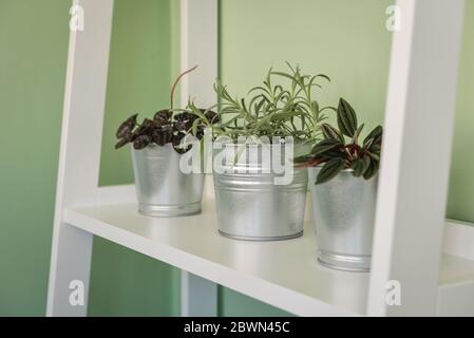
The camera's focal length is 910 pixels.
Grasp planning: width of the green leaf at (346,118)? approximately 2.2 cm
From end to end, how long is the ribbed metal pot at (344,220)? approximately 10.9 cm
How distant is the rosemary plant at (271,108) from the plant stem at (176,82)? approximately 21.2 cm
